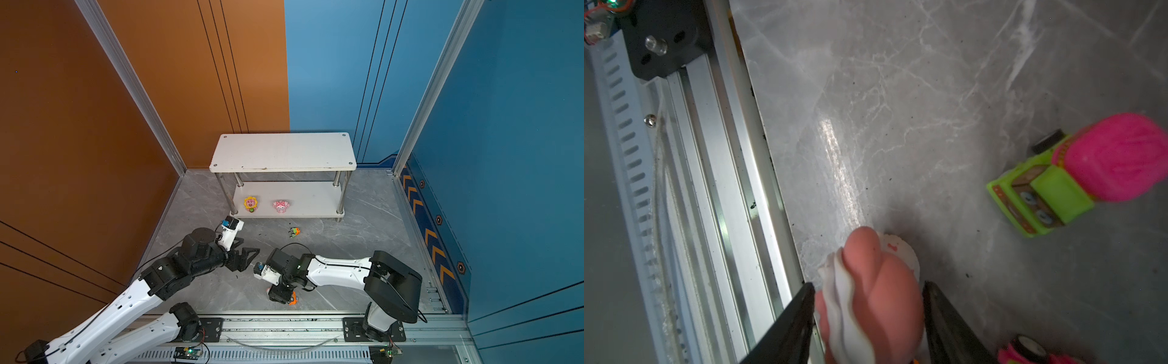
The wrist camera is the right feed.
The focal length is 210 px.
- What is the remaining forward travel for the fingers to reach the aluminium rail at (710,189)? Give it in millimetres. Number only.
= 73
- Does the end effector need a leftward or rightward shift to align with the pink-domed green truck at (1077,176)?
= right
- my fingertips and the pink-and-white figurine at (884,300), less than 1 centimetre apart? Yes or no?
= no
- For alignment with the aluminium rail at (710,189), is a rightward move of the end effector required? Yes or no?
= no
